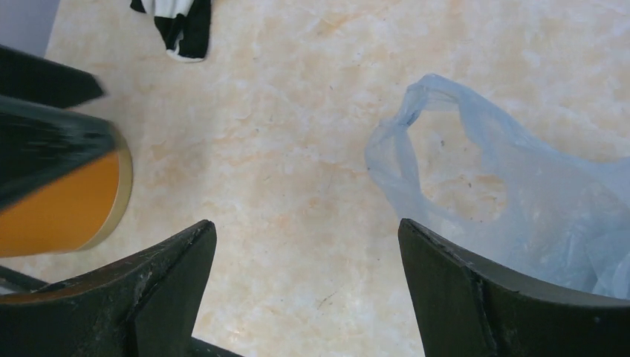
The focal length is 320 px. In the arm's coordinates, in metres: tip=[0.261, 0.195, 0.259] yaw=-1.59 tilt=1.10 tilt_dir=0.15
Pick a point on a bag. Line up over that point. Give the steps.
Bag: at (556, 237)
Where the gripper would land: (373, 239)
Offset right in the image ≈ 0.187 m
Offset up in the image ≈ 0.001 m
Image right, in the arm's axes = (cos(yaw), sin(yaw)) = (cos(-1.59), sin(-1.59)) = (-0.019, -1.000)
Image up, in the arm's axes = (-sin(yaw), cos(yaw)) = (1.000, -0.019)
Move = offset right × image right + offset up × image up = 0.187 × (-0.019, -1.000) + 0.001 × (1.000, -0.019) = (-0.003, -0.187) m
New position = tip + move = (0.261, 0.195) + (-0.003, -0.187) = (0.258, 0.008) m
Length of the move = √((-0.003)² + (-0.187)²) = 0.187 m
Lined up already (within 0.02 m)? 0.187 ≥ 0.02, so no
